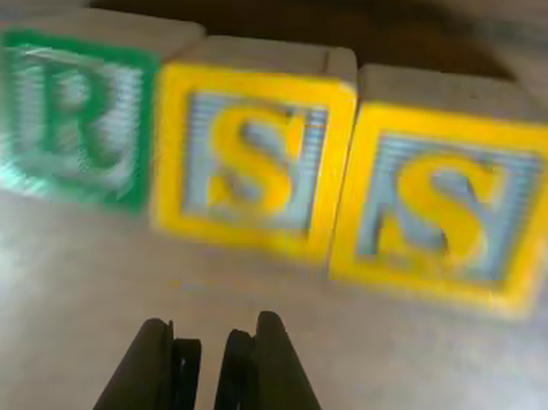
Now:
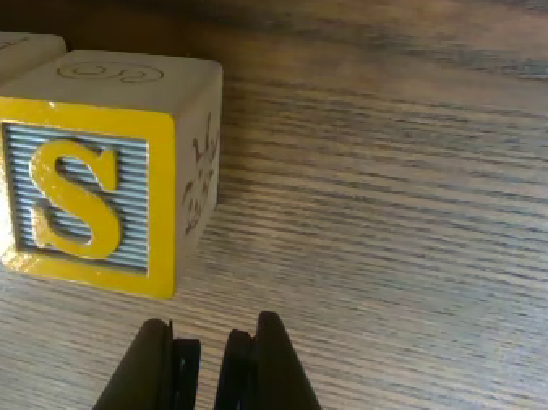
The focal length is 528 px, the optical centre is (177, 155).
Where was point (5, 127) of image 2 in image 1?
[383, 136]
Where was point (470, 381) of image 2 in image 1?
out of view
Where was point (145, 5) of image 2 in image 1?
[454, 24]
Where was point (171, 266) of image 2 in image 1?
[533, 282]
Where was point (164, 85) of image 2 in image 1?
[525, 103]
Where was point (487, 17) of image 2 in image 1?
out of view
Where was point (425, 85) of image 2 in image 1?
out of view
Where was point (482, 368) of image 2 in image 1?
out of view
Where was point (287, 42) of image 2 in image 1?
out of view
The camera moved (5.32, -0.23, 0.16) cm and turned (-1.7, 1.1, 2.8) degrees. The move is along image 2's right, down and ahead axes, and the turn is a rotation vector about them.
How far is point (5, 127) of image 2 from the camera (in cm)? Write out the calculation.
Match in image 1: (383, 136)
Lens distortion: small
Corrected for the turn = (383, 136) rotated by (1.7, -1.1, -2.8) degrees = (370, 111)
Parallax in x = 370 - 5 = 365 px
Pixels from centre = 370 - 177 = 193 px
Depth = (focal length × move right - pixels from centre × move ahead) / parallax = (528 × 5.32 - 193 × 0.16) / 365 = (2808.96 - 30.88) / 365 = 2778.08 / 365 = 7.6 cm
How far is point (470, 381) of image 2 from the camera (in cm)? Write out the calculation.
Match in image 1: out of view, so can't triangulate
Depth ≈ 10.6 cm
